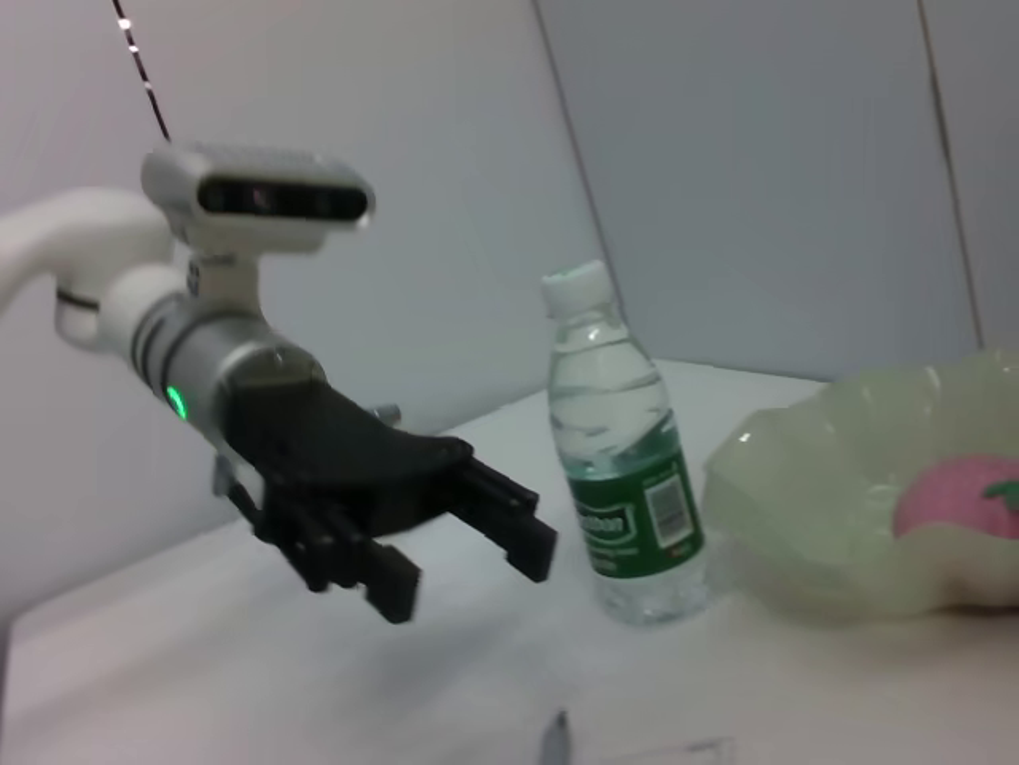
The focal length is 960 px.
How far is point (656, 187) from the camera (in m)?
0.839
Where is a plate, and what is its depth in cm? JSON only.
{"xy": [830, 512], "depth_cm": 51.9}
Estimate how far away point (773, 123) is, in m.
0.692
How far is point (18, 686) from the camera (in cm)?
62.9
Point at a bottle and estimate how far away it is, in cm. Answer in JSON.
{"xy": [624, 461], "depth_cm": 44.9}
